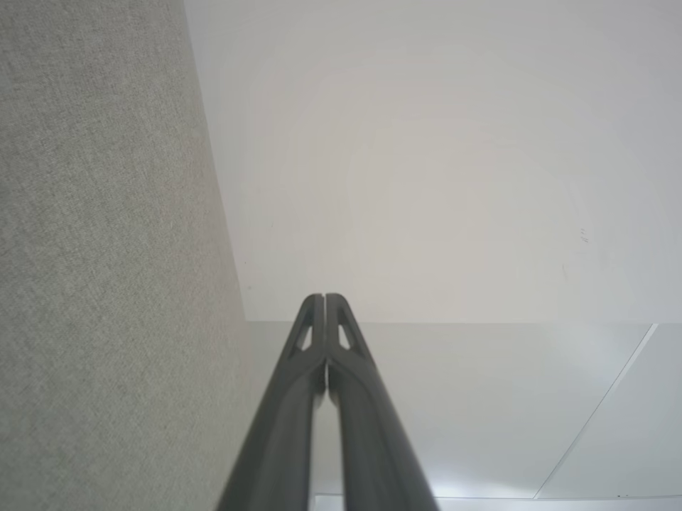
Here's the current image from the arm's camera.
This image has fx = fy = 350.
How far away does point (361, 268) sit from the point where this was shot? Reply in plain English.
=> 692 mm from the camera.
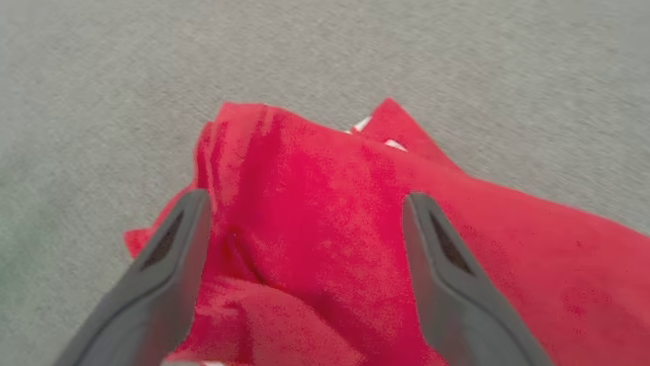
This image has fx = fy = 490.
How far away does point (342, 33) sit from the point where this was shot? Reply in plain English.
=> 294 mm from the camera.
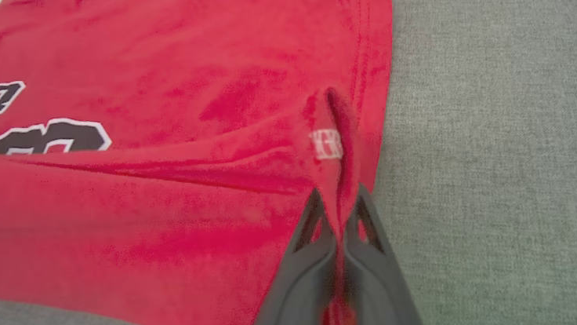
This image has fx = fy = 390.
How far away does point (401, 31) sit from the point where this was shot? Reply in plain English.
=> 217 mm from the camera.
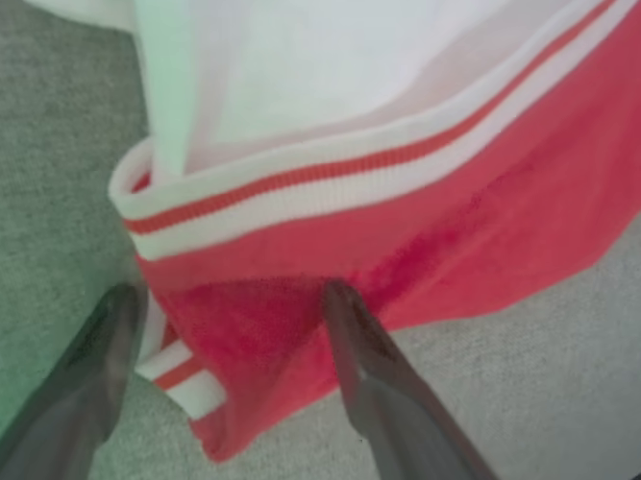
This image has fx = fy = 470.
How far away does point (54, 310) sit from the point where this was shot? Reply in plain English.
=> 81 mm from the camera.
